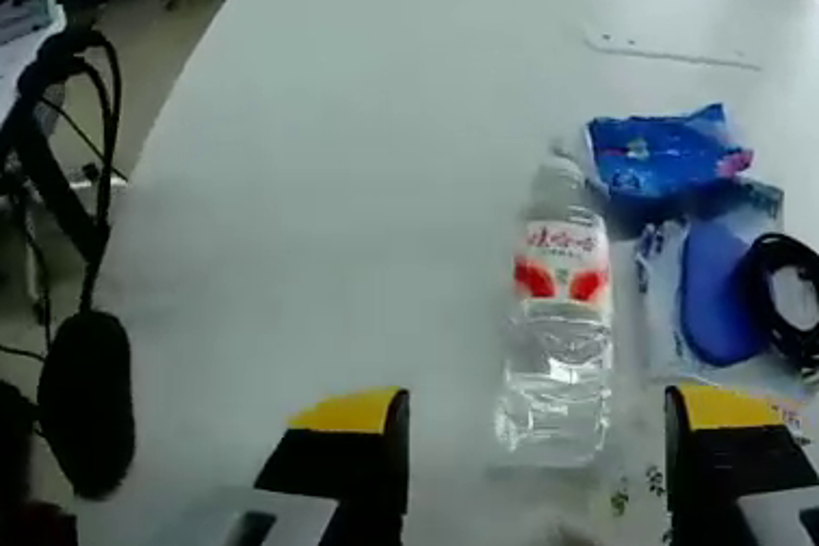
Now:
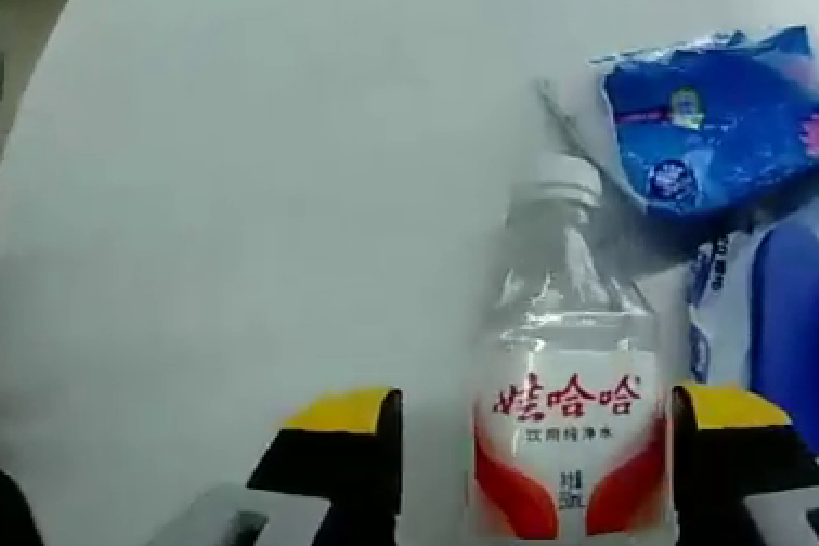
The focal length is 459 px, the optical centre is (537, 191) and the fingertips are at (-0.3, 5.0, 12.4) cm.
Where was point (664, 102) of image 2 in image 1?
[624, 145]
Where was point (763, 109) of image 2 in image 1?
[690, 152]
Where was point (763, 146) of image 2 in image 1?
[687, 170]
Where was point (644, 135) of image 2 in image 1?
[612, 161]
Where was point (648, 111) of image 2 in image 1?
[615, 149]
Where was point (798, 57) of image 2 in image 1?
[716, 123]
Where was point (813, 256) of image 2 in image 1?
[726, 241]
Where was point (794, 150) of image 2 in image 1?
[707, 174]
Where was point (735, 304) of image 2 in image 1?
[670, 262]
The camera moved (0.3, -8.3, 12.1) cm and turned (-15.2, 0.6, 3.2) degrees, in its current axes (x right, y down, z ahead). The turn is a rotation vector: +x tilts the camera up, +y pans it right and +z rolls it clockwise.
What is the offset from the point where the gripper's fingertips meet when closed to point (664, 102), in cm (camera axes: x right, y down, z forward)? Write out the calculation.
Match in image 1: (624, 145)
Lens distortion: small
With the camera's turn undone = (624, 145) rotated by (15.2, -0.6, -3.2) degrees = (618, 11)
Shift in y = 11 - 102 = -91 px
Pixels from centre = 11 - 191 = -180 px
Depth = (focal length × move down - pixels from centre × move ahead) / shift = (459 × (-8.3) - (-180) × 12.1) / (-91) = (-3809.7 - (-2178)) / (-91) = -1631.7 / (-91) = 17.9 cm
Right of the camera ≈ 5.1 cm
Down from the camera ≈ -3.6 cm
From the fingertips = (right, down, depth) - fingertips = (5.1, -3.6, 17.9) - (-0.3, 5.0, 12.4) = (5.4, -8.6, 5.5) cm
Would closing now pinch that exact spot? no
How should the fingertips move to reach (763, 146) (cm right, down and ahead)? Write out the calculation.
Match in image 1: (687, 170)
Lens distortion: large, but it mostly cancels out here
With the camera's turn undone = (687, 170) rotated by (15.2, -0.6, -3.2) degrees = (684, 35)
Shift in y = 35 - 146 = -111 px
Pixels from centre = 35 - 191 = -156 px
Depth = (focal length × move down - pixels from centre × move ahead) / shift = (459 × (-8.3) - (-156) × 12.1) / (-111) = (-3809.7 - (-1887.6)) / (-111) = -1922.1 / (-111) = 17.3 cm
Right of the camera ≈ 9.4 cm
Down from the camera ≈ -1.9 cm
From the fingertips = (right, down, depth) - fingertips = (9.4, -1.9, 17.3) - (-0.3, 5.0, 12.4) = (9.7, -6.9, 4.9) cm
Would closing now pinch that exact spot? no
